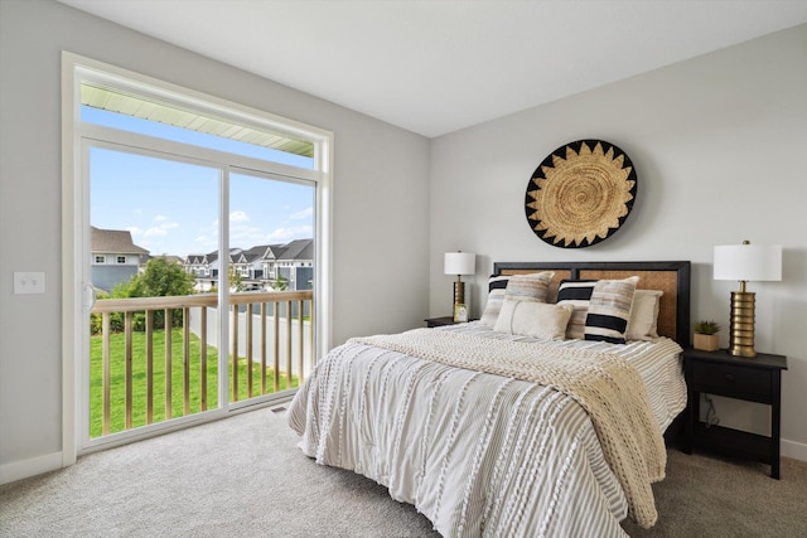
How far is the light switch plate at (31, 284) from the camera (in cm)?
222.3
